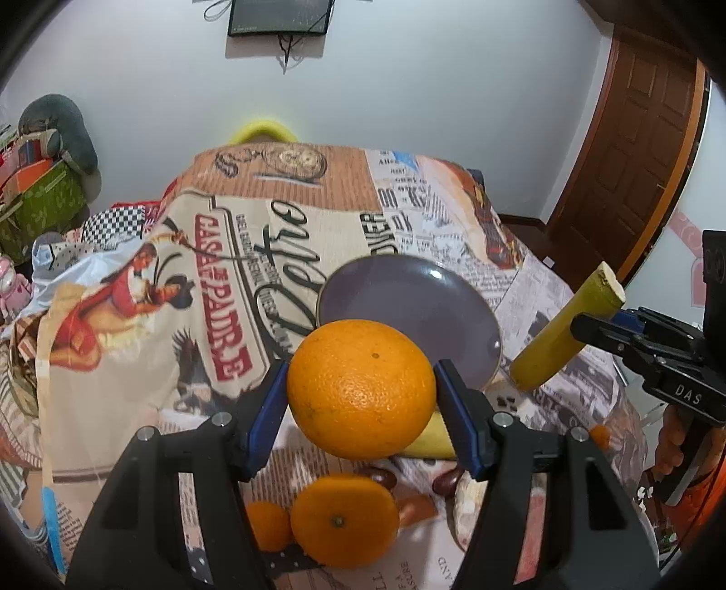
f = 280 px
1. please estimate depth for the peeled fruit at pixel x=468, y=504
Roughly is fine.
about 14 centimetres
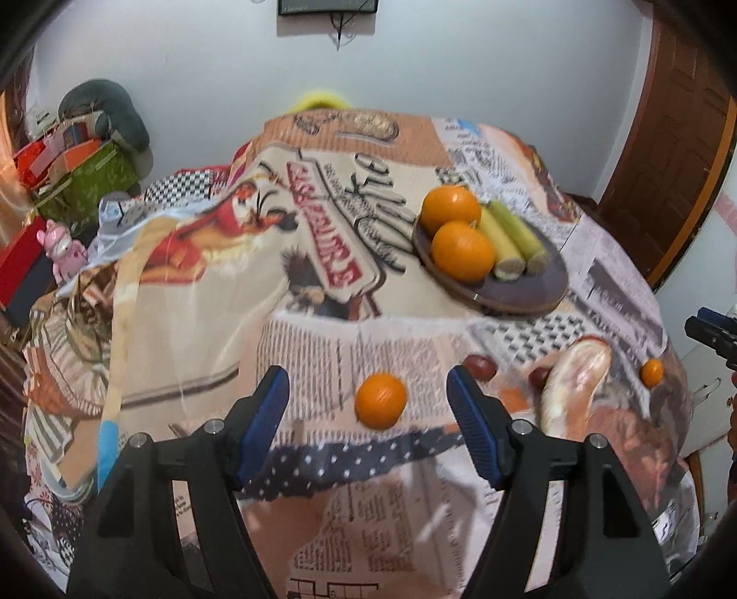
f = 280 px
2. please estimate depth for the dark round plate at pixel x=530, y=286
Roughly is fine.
about 28 centimetres
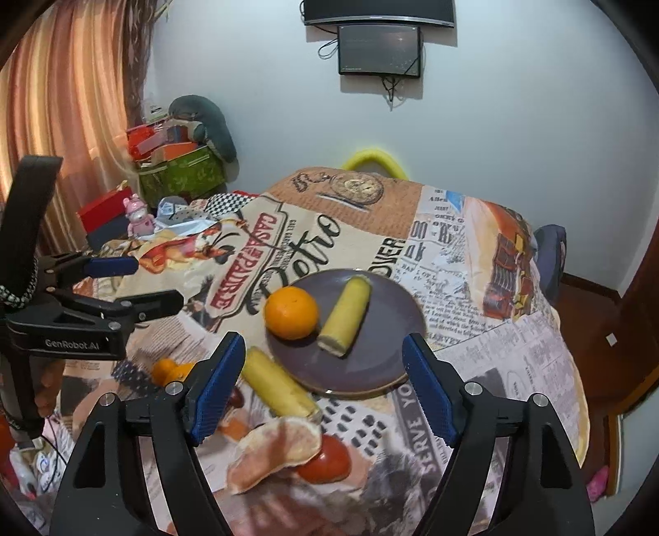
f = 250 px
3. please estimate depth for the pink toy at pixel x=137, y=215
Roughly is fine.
about 77 centimetres
